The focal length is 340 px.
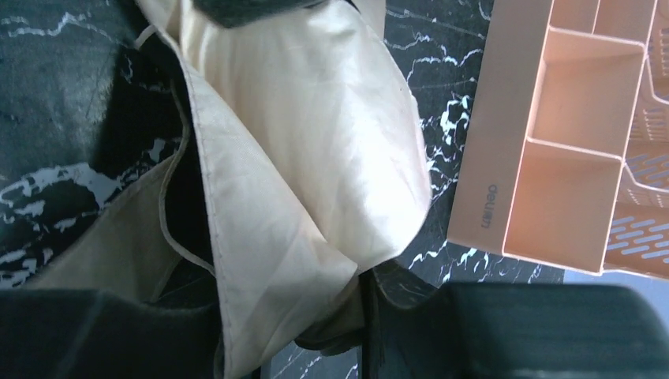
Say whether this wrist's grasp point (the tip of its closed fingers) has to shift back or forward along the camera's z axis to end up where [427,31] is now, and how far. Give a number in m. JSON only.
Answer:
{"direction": "forward", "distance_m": 0.060}

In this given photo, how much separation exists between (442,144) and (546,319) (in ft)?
0.723

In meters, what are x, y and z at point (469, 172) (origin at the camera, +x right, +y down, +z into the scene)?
(0.101, -0.015, 0.256)

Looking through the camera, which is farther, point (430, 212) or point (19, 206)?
point (430, 212)

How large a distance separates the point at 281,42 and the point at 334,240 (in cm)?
5.5

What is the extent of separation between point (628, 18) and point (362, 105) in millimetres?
276

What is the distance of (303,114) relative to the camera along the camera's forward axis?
9.1cm

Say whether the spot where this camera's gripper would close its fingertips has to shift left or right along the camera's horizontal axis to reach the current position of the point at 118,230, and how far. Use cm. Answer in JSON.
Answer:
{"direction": "left", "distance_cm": 6.3}

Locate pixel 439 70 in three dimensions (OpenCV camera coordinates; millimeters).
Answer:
(68, -80, 224)

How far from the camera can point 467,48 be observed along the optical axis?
24.5cm

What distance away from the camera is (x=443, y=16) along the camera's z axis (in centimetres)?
21.9

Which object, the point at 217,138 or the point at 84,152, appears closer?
the point at 217,138

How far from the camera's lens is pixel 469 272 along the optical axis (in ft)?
0.977

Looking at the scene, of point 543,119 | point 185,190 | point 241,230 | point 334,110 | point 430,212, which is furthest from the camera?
point 543,119

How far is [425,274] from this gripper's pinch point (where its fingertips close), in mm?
130

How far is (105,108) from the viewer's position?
0.104 meters

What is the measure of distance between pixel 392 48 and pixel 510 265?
0.284m

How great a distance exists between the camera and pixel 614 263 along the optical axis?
0.434m

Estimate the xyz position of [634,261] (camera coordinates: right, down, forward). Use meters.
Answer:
(0.373, 0.086, 0.422)

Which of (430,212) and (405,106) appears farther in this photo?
(430,212)

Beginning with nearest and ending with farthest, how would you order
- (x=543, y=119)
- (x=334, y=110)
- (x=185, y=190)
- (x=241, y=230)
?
1. (x=241, y=230)
2. (x=334, y=110)
3. (x=185, y=190)
4. (x=543, y=119)

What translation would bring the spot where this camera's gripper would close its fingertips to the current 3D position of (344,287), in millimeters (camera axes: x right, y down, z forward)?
(10, 6, -63)

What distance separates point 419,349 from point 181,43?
0.312ft

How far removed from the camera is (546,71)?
0.928 feet

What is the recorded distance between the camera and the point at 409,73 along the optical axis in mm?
204

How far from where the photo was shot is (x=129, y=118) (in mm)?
109

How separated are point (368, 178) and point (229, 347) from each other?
5.3cm
